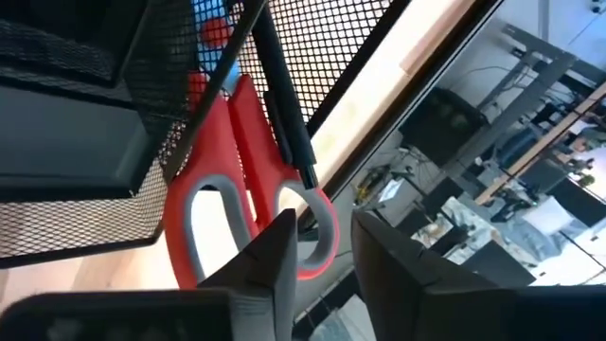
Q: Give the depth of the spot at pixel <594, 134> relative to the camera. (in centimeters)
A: 229.2
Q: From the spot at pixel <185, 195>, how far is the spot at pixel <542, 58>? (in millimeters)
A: 3136
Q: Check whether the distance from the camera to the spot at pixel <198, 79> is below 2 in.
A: nope
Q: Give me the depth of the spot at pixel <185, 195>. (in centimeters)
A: 10.5
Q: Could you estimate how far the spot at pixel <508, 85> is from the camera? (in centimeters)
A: 259.8
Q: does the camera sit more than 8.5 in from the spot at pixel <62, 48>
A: nope
